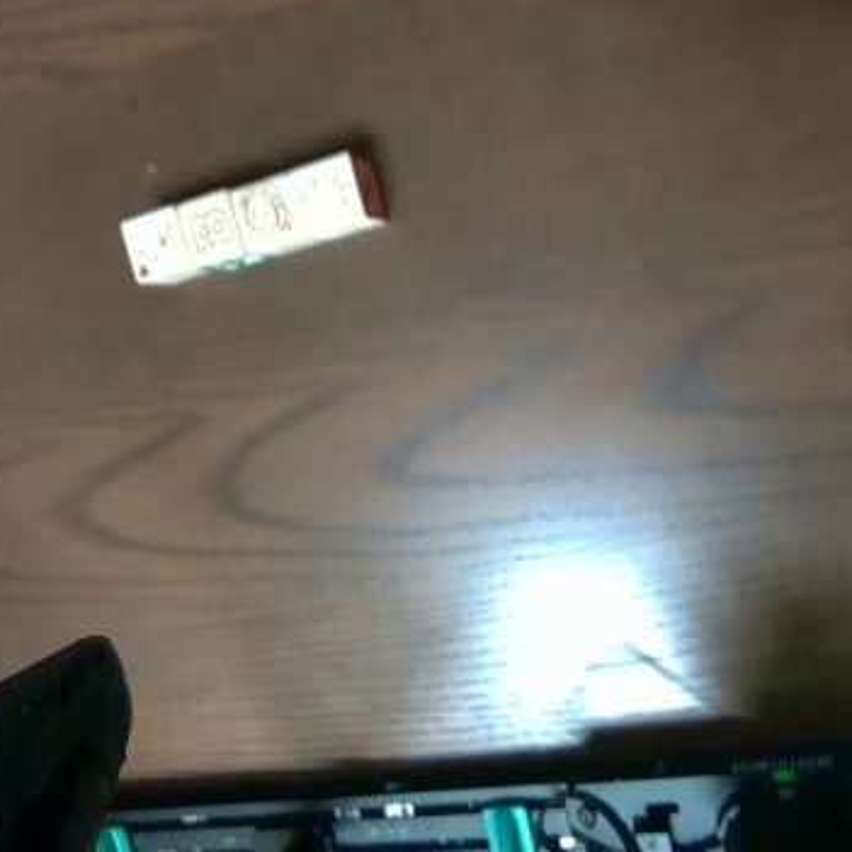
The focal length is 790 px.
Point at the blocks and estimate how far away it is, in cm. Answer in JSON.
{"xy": [258, 219], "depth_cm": 35.3}
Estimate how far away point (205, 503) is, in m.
0.416
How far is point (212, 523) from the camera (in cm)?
41.7
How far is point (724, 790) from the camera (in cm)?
35.4
